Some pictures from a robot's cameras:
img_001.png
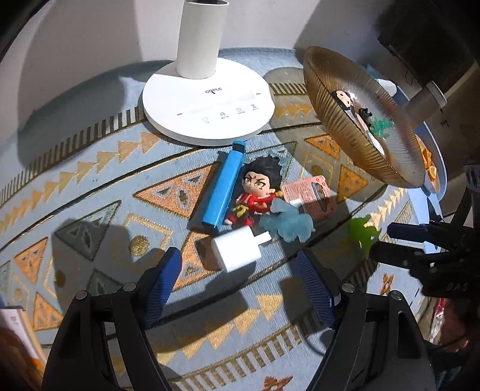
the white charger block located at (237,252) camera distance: 12.5 cm.
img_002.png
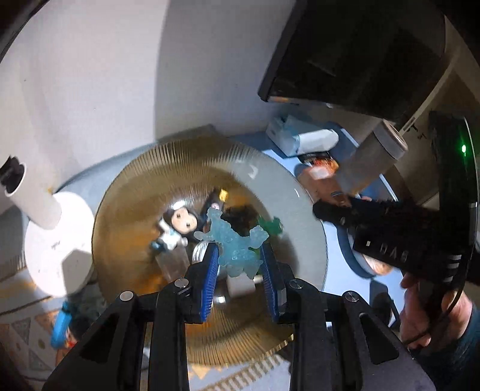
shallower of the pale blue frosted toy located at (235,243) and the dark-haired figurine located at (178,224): The pale blue frosted toy.
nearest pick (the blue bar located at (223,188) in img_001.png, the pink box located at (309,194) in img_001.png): The blue bar.
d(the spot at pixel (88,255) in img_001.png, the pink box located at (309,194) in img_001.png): 21.0 cm.
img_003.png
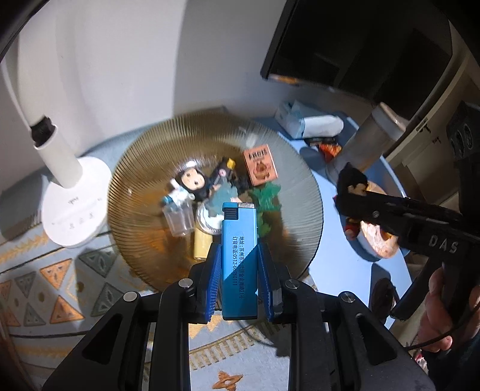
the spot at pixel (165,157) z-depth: 26.3 cm.
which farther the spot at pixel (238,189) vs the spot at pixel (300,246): The spot at pixel (238,189).
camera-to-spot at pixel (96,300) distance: 16.6 cm.
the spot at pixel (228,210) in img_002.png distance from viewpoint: 26.6 cm.
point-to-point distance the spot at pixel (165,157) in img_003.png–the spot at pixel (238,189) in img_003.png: 12.3 cm.
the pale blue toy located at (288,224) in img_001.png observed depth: 13.2 cm.
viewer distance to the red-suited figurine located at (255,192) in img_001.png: 14.7 cm.
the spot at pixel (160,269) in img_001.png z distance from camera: 8.8 cm.
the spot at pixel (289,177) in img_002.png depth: 25.2 cm.
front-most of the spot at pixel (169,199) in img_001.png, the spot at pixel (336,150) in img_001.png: The spot at pixel (169,199) in img_001.png.
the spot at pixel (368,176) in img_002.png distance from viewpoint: 26.9 cm.
